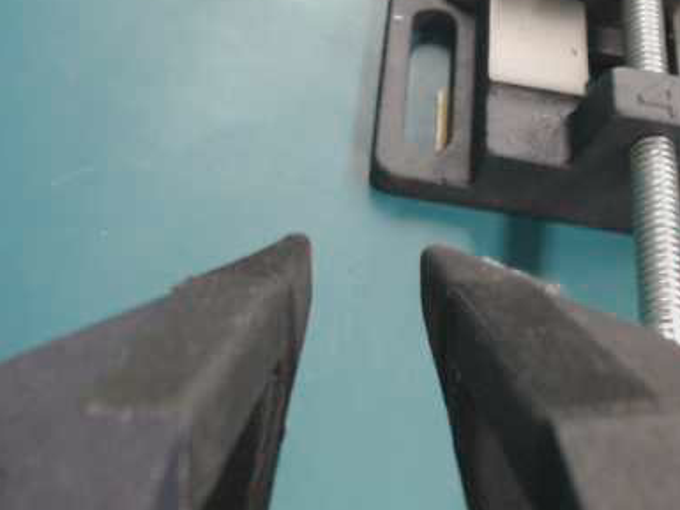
Input: Range to pixel 64,281?
Output: 33.1 cm.
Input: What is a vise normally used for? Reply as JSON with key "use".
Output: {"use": "clamping a workpiece firmly in place"}
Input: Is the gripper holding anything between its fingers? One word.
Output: No
Input: How far does the camera sit from the bright threaded metal screw at 654,230?
Output: 31.8 cm.
Input: Guess how far pixel 283,207 is from the lens.
Output: 36.0 cm.
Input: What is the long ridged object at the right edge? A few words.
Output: A threaded metal rod
